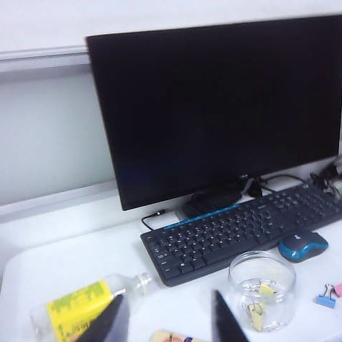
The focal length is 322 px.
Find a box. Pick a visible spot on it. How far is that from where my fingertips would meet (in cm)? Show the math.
Where the fingertips would meet: at (169, 301), depth ≈ 9.5 cm
Box: at (236, 276), depth ≈ 52.4 cm
Forward = object depth - fingertip depth = 52.4 - 9.5 = 42.9 cm
Right of the fingertips ≈ 6.6 cm
Down from the fingertips ≈ 13.2 cm
Total distance = sqrt(forward^2 + right^2 + down^2) = sqrt(42.9^2 + 6.6^2 + 13.2^2) = 45.4 cm
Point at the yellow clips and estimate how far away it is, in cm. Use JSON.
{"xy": [258, 311], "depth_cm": 48.2}
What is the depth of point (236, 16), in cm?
70.1
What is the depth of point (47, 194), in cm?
68.0
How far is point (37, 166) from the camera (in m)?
0.653
